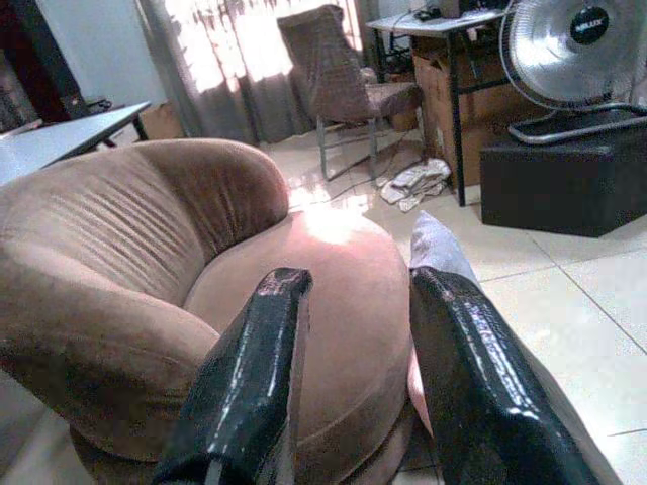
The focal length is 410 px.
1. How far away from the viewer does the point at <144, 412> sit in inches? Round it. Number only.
21
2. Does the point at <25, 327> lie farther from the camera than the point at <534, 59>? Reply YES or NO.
NO
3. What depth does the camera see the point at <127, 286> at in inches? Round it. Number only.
29
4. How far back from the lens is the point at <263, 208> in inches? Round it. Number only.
44
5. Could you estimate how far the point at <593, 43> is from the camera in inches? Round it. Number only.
47
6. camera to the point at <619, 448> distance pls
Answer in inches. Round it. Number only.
31
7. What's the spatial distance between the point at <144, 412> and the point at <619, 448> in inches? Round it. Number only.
33
